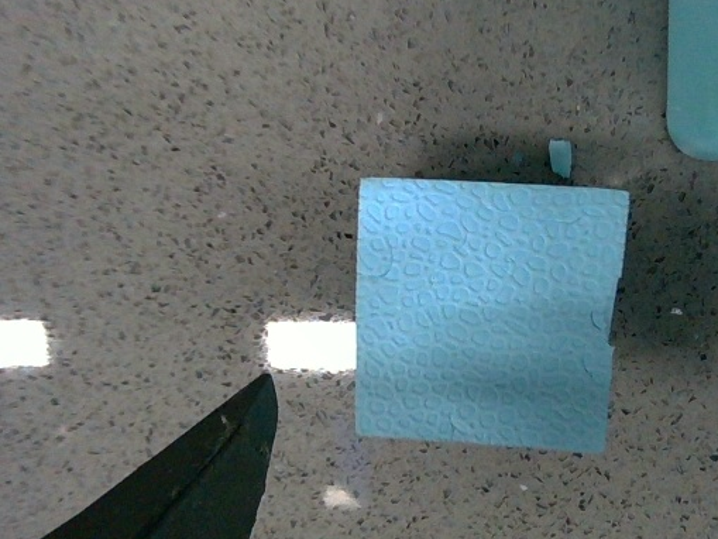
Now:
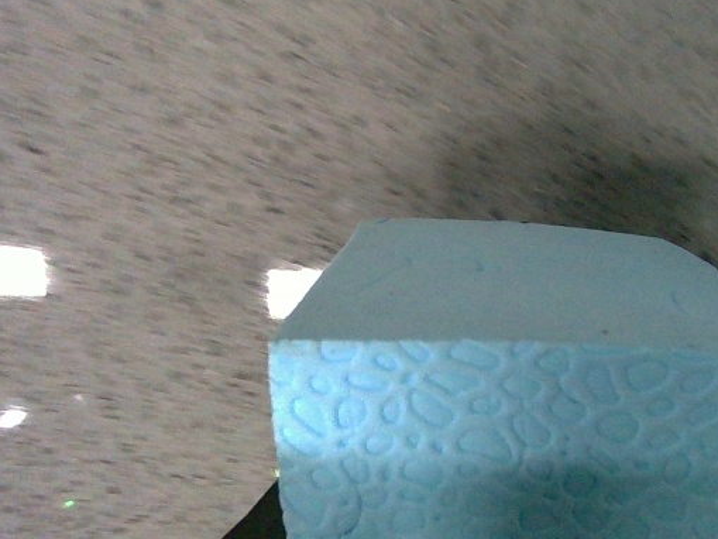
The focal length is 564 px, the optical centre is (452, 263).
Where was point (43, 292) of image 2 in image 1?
out of view
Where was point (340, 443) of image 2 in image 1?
moved
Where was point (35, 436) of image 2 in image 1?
out of view
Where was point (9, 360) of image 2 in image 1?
out of view
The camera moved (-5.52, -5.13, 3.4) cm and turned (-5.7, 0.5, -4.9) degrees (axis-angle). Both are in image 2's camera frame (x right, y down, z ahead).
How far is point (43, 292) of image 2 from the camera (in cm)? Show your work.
Match in image 1: out of view, so can't triangulate
Estimated depth ≈ 15.0 cm
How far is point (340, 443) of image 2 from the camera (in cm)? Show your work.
Match in image 1: it moved, so can't triangulate
Estimated depth ≈ 5.5 cm
